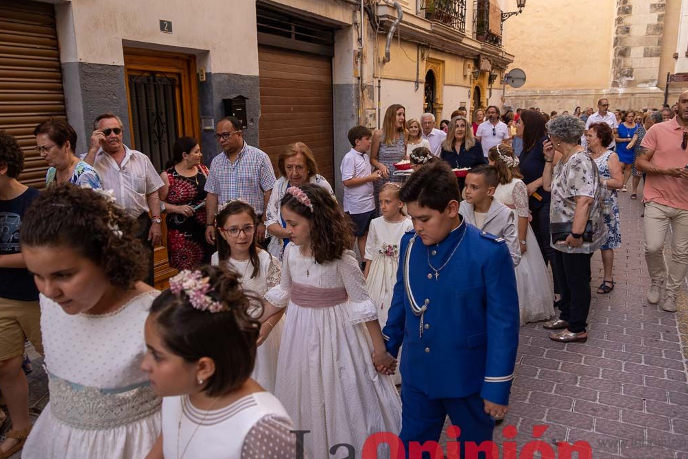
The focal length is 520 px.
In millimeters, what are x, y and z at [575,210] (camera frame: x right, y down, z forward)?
(2023, -162, 4477)

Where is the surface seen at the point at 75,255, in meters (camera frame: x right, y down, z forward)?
(-0.86, 0.08, 1.71)

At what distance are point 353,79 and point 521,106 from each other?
64.3 ft

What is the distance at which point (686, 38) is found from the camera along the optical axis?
2201 centimetres

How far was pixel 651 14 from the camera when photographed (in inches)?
931

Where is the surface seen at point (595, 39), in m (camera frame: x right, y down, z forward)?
(12.31, -9.31, 24.99)

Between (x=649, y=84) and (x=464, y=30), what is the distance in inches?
552

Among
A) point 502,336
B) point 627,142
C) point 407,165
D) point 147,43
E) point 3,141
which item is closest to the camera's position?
point 502,336

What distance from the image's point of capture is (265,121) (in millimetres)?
7764

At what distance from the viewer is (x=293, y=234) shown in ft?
9.60

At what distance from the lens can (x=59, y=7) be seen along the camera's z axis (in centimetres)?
468

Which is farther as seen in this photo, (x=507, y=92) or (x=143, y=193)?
(x=507, y=92)

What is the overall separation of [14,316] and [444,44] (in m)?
12.7

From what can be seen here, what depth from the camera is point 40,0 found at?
4.50 metres

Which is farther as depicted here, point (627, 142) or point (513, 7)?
point (513, 7)

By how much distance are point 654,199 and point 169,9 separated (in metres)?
5.50

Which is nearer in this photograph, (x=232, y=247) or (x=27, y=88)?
(x=232, y=247)

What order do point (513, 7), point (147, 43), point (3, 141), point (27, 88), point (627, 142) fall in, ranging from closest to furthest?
point (3, 141), point (27, 88), point (147, 43), point (627, 142), point (513, 7)

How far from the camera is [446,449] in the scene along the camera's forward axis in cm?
323

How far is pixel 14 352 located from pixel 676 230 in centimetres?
581

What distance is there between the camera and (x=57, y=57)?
4.77m

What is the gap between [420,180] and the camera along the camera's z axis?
94.3 inches

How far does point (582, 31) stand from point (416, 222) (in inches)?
1075
